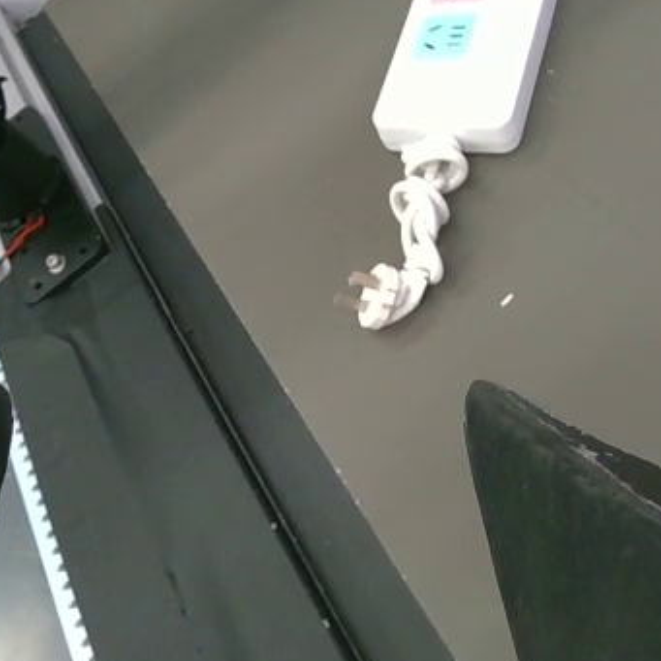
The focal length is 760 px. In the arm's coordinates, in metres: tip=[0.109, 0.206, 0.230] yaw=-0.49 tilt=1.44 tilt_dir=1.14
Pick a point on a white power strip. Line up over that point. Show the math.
White power strip: at (460, 82)
Where the gripper would land: (473, 589)
Error right in the image ≈ 0.039 m
Error up in the image ≈ 0.252 m
Image right, in the arm's axes = (cos(yaw), sin(yaw)) = (cos(-0.49), sin(-0.49)) = (0.882, -0.471)
Image up, in the arm's axes = (-sin(yaw), cos(yaw)) = (0.471, 0.882)
Move = error right × image right + error up × image up = 0.039 × (0.882, -0.471) + 0.252 × (0.471, 0.882) = (0.153, 0.204) m
Target = tip + move = (0.109, 0.206) + (0.153, 0.204) = (0.262, 0.410) m
Distance to move = √(0.153² + 0.204²) = 0.255 m
Lined up already (within 0.02 m)? 0.255 ≥ 0.02, so no
